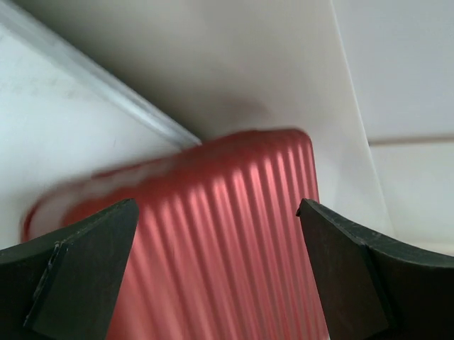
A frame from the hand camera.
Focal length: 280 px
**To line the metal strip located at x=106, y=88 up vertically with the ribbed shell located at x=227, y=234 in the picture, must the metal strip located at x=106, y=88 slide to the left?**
no

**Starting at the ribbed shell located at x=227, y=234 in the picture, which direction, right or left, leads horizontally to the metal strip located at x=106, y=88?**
left

